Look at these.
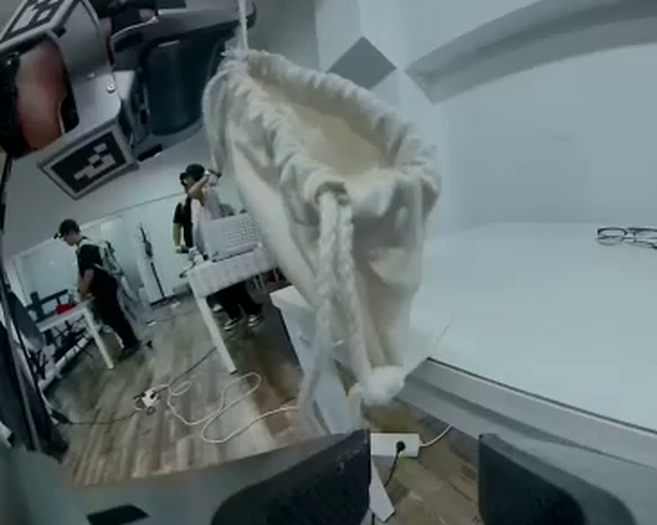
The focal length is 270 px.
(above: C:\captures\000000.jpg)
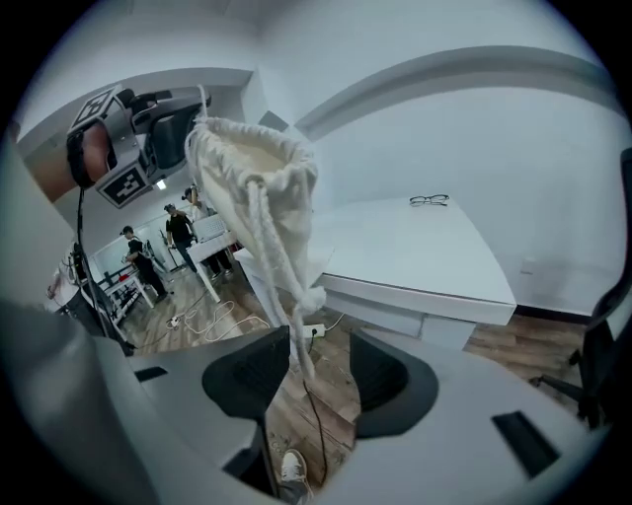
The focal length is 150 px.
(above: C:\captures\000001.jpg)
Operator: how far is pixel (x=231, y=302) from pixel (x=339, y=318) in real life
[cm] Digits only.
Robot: 140.3
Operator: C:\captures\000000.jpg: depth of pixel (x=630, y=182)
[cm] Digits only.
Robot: 49.7
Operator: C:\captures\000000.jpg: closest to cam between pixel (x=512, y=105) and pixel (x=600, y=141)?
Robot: pixel (x=600, y=141)
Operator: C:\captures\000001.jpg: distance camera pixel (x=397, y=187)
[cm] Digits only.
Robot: 87.2
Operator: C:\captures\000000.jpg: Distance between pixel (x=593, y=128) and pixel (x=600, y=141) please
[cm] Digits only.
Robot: 5.0
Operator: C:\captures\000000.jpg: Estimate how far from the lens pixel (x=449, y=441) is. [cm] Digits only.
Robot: 84.9
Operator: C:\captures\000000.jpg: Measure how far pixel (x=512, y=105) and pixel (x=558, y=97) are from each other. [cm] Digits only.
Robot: 19.3
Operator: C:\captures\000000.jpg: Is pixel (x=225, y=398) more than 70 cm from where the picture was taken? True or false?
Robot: True
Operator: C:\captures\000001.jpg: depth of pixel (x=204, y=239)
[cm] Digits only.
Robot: 165.6
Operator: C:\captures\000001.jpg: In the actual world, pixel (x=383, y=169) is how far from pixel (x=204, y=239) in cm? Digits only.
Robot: 209.6
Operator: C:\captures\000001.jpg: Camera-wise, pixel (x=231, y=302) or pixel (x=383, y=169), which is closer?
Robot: pixel (x=383, y=169)
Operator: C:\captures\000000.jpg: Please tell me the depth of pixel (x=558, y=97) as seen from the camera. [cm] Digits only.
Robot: 65.5
